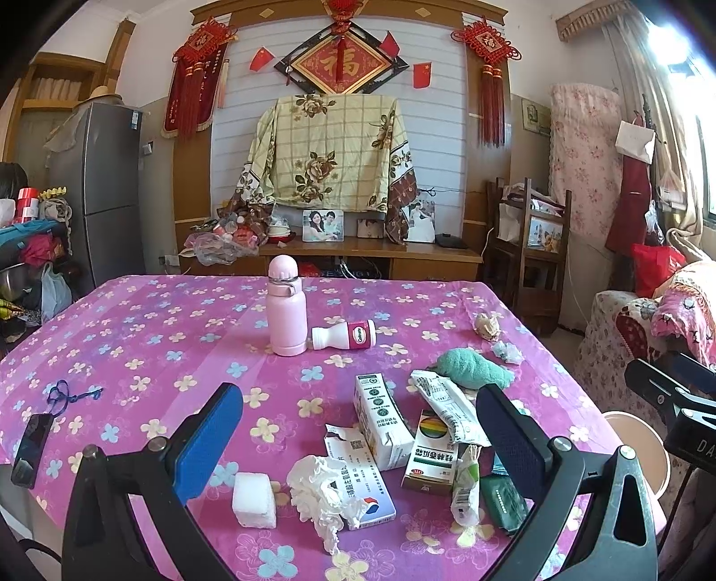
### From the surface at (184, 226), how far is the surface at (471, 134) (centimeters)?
Roughly 214.4 cm in a straight line.

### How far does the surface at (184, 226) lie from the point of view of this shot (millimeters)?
It's about 1677 mm away.

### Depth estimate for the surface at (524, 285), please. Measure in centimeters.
Roughly 142.8 cm from the viewpoint.

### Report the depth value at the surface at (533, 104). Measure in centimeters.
134.1 cm.

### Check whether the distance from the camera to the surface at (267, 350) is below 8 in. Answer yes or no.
no

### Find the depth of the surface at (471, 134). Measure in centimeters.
It's roughly 148.1 cm from the lens.

